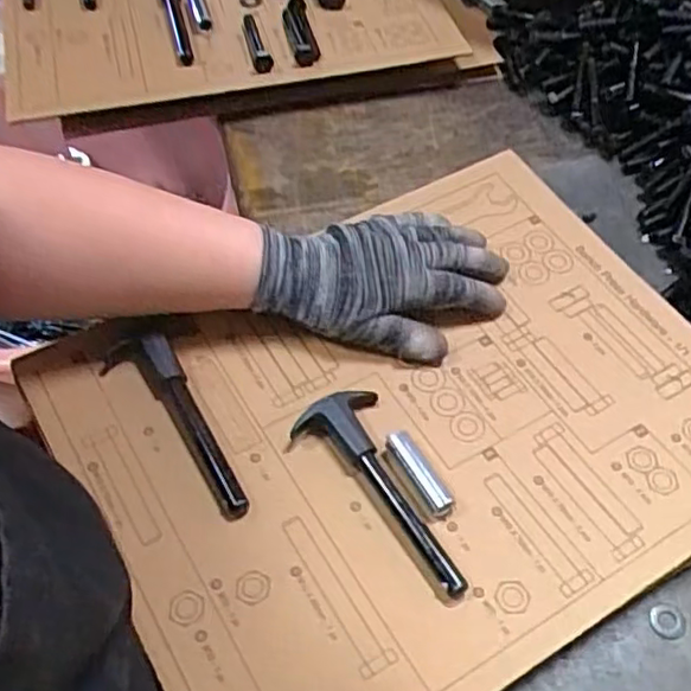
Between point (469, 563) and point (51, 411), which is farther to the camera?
point (51, 411)

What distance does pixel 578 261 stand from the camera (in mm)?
517

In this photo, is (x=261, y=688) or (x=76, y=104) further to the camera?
(x=76, y=104)

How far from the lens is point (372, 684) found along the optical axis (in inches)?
13.65

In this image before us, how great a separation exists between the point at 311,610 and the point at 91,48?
0.521 metres

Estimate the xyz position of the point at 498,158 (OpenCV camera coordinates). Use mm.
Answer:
(115, -140, 570)

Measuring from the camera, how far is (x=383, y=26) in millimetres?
672

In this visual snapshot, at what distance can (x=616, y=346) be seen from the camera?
1.547 ft

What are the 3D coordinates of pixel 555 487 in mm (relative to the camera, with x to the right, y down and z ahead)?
(118, 80, 413)

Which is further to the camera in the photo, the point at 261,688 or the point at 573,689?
the point at 573,689

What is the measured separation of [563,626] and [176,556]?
0.200 meters

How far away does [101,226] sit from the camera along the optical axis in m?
0.409

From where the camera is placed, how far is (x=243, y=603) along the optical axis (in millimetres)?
370

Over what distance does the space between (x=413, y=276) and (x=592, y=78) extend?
303 millimetres

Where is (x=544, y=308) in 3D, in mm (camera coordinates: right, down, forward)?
(131, -24, 490)

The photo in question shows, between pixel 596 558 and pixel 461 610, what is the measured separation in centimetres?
7.8

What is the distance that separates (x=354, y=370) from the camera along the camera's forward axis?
45.8cm

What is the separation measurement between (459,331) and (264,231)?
0.137m

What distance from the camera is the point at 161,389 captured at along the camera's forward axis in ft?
1.434

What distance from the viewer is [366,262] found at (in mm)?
447

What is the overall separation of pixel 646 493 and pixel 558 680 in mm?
113

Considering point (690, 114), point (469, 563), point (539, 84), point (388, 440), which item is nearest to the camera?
point (469, 563)

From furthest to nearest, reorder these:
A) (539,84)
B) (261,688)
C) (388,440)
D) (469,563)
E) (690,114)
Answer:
1. (539,84)
2. (690,114)
3. (388,440)
4. (469,563)
5. (261,688)
